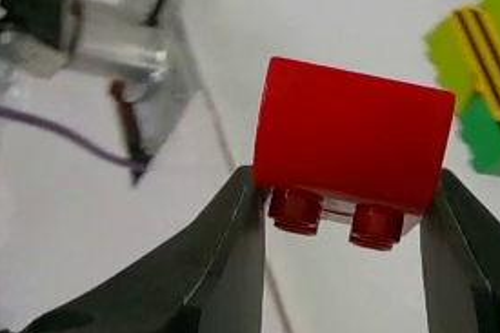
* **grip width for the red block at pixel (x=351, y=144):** 31mm
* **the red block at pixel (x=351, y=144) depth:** 120mm
